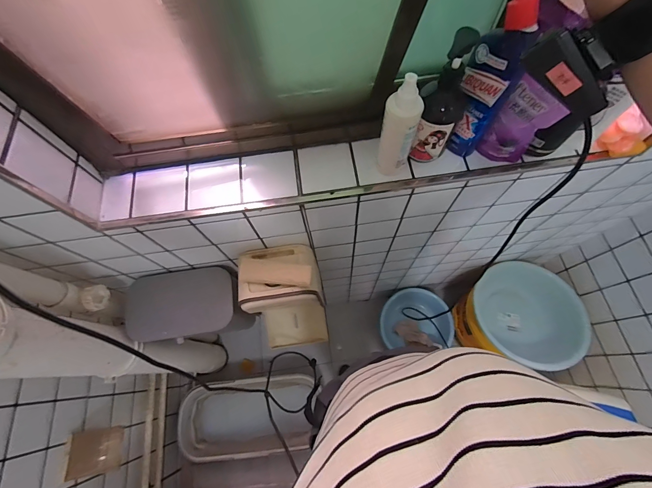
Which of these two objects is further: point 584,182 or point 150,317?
point 150,317

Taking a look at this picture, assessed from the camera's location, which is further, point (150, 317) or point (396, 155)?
point (150, 317)

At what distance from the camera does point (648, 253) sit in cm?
80.1

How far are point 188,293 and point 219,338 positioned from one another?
0.60 metres

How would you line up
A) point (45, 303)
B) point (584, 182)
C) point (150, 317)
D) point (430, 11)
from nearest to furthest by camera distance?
point (430, 11) → point (45, 303) → point (584, 182) → point (150, 317)

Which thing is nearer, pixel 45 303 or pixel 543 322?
pixel 45 303

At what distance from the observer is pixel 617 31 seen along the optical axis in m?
0.20

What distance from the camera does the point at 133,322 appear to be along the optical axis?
2.412 ft

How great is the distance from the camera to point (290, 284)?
2.115 ft

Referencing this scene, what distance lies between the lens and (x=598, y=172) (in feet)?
1.95

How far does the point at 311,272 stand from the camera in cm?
64.0

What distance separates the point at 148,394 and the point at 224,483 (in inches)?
17.77

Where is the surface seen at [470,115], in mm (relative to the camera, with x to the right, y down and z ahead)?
(221, -197, 467)

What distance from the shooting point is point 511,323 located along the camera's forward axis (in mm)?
1057

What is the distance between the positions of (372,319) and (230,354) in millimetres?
628

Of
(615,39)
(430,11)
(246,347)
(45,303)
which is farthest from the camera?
(246,347)

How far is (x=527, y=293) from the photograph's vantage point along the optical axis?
1037 millimetres

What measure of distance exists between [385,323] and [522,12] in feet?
3.56

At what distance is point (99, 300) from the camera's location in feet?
2.16

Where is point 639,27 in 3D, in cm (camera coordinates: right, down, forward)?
(19.5, -13.5, 19.0)

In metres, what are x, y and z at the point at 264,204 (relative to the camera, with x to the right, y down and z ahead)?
(-0.108, -0.070, 0.539)

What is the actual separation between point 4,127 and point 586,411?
0.66m

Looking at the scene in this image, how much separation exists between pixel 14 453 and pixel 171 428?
602 mm
